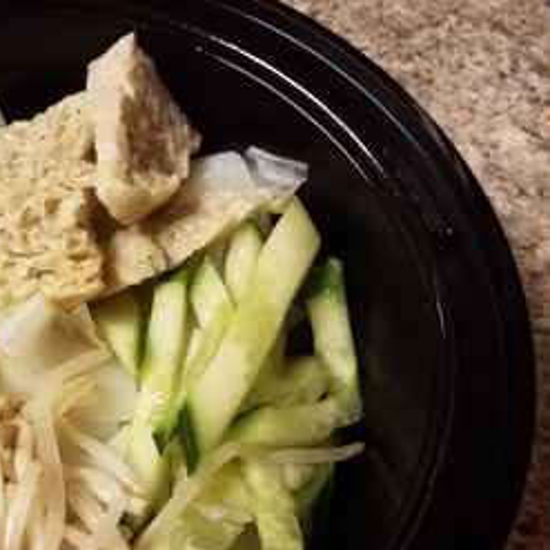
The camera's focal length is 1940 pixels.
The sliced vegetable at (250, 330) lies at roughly 381 mm from the camera.
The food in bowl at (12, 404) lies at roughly 388 mm from the camera.
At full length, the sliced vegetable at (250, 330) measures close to 54 mm.
